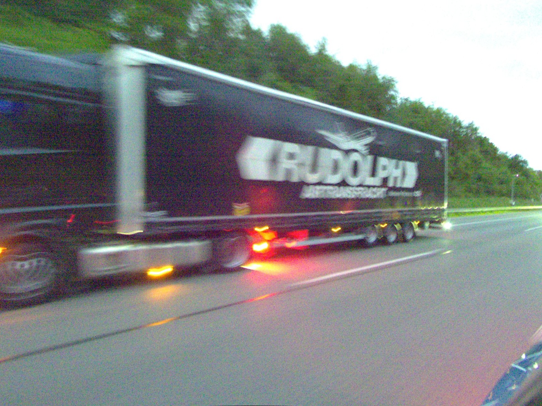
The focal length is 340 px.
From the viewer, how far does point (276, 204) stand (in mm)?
7720

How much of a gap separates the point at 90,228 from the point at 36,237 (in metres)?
0.72

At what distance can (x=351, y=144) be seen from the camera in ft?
32.4

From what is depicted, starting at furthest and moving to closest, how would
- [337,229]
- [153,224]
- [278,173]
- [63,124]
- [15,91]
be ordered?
[337,229] > [278,173] > [153,224] > [63,124] > [15,91]

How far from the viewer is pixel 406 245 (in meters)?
11.6

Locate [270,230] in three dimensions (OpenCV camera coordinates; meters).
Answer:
(-0.02, 0.65, 8.33)

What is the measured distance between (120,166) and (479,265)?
318 inches

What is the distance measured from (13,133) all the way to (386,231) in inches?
415

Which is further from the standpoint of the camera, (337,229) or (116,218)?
(337,229)

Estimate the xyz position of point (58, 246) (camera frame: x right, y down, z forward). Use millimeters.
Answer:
(-3146, 627, 4820)

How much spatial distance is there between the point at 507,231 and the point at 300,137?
14.4 metres

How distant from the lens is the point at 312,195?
8577mm

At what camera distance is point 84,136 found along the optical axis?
5.00 m

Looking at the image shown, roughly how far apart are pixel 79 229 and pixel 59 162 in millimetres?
995

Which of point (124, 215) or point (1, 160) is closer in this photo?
point (1, 160)

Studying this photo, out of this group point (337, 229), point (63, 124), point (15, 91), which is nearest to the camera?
point (15, 91)

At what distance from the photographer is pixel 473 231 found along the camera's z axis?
17153 millimetres

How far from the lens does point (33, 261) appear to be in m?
5.17

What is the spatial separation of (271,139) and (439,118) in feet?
234

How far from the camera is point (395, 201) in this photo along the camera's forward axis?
461 inches

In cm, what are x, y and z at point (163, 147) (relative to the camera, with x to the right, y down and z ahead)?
(-195, -97, 595)

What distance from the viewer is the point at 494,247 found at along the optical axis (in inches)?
445
